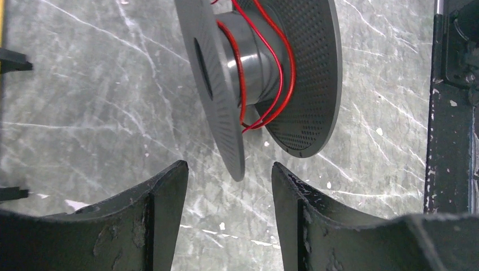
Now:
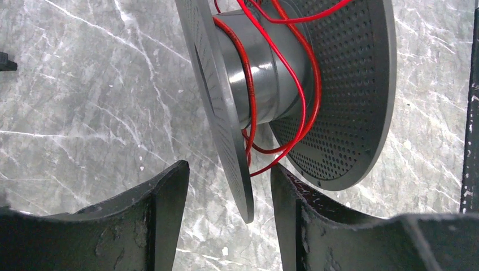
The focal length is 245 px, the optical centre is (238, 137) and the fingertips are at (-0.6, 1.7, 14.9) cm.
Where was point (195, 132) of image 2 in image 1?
[194, 123]
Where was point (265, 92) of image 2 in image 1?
[252, 77]
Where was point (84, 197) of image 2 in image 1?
[95, 181]
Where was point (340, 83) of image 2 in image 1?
[307, 71]
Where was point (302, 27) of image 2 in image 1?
[280, 26]
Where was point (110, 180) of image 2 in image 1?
[119, 166]
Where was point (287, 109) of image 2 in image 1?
[268, 92]
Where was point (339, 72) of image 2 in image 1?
[306, 62]
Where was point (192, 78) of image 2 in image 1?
[190, 75]
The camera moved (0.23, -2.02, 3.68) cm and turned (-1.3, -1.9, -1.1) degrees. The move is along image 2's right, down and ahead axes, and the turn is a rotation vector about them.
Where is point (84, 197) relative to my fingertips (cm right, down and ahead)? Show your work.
Match in image 1: (95, 181)
Lens distortion: small
Without the rotation = (95, 181) rotated by (1.3, 1.9, 1.1) degrees = (105, 172)
Shift in y = 172 - 197 = -25 px
Pixels from centre = 172 - 137 = 35 px
Depth = (focal length × move down - pixels from centre × move ahead) / shift = (245 × (-2.02) - 35 × 3.68) / (-25) = (-494.9 - 128.8) / (-25) = -623.7 / (-25) = 24.9 cm
Right of the camera ≈ -15.9 cm
Down from the camera ≈ 6.3 cm
From the fingertips = (right, down, depth) - fingertips = (-15.9, 6.3, 24.9) - (-0.6, 1.7, 14.9) = (-15.3, 4.6, 10.0) cm
Would the fingertips close on that exact spot? no
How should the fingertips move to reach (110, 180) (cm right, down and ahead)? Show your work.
Match in image 1: (119, 166)
Lens distortion: small
Without the rotation = (119, 166) rotated by (1.3, 1.9, 1.1) degrees = (129, 158)
Shift in y = 158 - 180 = -22 px
Pixels from centre = 158 - 137 = 21 px
Depth = (focal length × move down - pixels from centre × move ahead) / shift = (245 × (-2.02) - 21 × 3.68) / (-22) = (-494.9 - 77.28) / (-22) = -572.18 / (-22) = 26.0 cm
Right of the camera ≈ -13.8 cm
Down from the camera ≈ 4.7 cm
From the fingertips = (right, down, depth) - fingertips = (-13.8, 4.7, 26.0) - (-0.6, 1.7, 14.9) = (-13.2, 3.0, 11.1) cm
Would the fingertips close on that exact spot? no
